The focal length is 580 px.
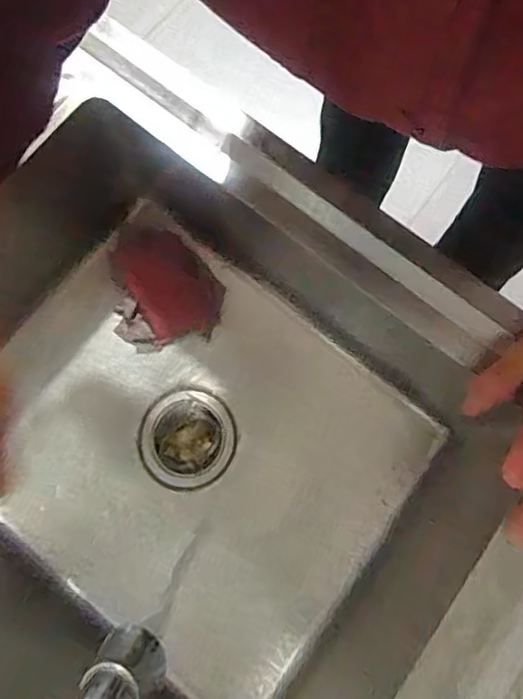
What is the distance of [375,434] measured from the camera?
70.8 centimetres

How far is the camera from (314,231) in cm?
51.8

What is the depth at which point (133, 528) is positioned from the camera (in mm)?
701

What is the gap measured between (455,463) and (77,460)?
42.4cm

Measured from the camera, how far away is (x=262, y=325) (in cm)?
72.8

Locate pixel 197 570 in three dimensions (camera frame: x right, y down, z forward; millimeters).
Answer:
(-71, 239, 693)

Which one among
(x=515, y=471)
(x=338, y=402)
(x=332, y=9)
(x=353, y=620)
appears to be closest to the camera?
(x=332, y=9)

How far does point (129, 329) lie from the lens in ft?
2.341

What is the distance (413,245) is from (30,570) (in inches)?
21.17

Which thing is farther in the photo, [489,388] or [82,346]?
[82,346]

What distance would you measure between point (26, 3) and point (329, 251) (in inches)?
12.43

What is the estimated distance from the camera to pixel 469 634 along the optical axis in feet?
1.500

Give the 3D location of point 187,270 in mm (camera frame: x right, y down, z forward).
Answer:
(-91, -99, 708)

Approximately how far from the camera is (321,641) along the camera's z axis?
669 millimetres

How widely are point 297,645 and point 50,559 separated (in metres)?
0.282

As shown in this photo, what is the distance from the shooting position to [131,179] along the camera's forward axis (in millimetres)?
675

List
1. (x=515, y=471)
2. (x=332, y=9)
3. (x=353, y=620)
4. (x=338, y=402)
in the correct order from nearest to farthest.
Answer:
(x=332, y=9) < (x=515, y=471) < (x=353, y=620) < (x=338, y=402)

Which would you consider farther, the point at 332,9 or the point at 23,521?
the point at 23,521

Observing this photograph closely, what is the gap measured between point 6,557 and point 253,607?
0.894ft

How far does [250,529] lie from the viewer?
0.704 metres

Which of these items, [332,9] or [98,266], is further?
[98,266]

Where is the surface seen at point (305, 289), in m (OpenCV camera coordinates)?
(0.057, -0.079, 0.738)

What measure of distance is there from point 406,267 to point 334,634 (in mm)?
407
